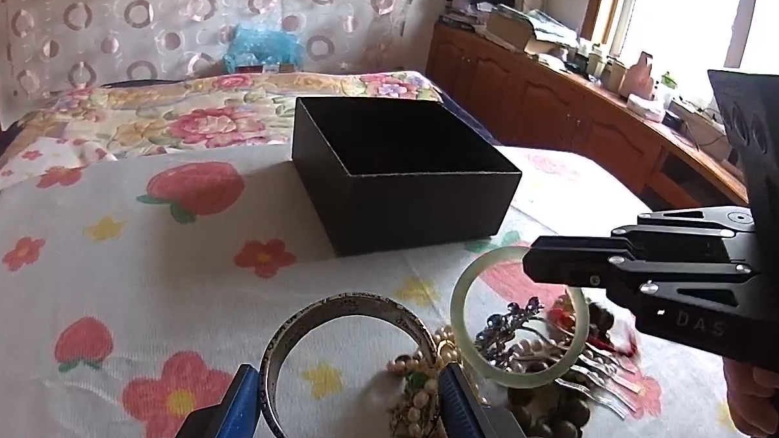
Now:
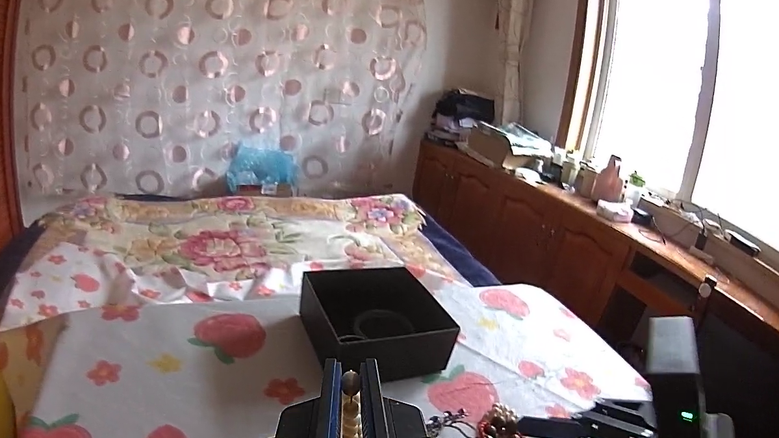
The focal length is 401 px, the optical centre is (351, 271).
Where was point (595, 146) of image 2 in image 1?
[623, 43]
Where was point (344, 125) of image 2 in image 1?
[351, 4]
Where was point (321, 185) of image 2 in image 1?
[327, 66]
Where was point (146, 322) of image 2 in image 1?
[89, 182]
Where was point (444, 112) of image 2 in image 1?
out of view
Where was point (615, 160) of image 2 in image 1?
[647, 57]
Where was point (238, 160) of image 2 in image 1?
[236, 42]
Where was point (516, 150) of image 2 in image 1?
[539, 35]
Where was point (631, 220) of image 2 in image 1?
[663, 121]
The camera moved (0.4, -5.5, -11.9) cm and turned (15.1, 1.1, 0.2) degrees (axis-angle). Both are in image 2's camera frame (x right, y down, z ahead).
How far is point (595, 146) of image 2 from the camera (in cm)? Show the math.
Same point in image 1: (623, 43)
Lens distortion: too large to triangulate
Estimated depth: about 183.0 cm
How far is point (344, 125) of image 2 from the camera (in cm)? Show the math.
Same point in image 1: (351, 4)
Lens distortion: too large to triangulate
Estimated depth: about 217.1 cm
